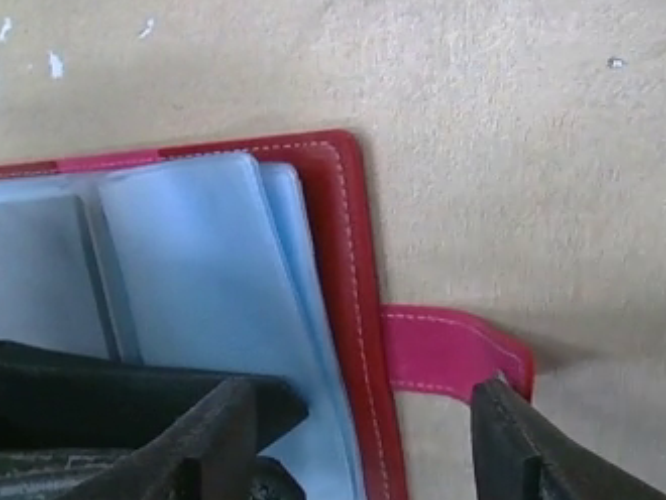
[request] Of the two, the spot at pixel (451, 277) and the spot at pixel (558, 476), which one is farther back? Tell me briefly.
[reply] It's the spot at pixel (451, 277).
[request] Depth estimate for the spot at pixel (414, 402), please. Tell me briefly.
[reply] It's about 18.8 centimetres away.
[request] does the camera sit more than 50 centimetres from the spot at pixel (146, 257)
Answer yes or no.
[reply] no
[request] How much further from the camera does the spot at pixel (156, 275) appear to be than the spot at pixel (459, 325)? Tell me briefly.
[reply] The spot at pixel (156, 275) is farther by 3.4 centimetres.
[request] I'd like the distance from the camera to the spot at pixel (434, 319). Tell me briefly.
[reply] I'd say 17.8 centimetres.
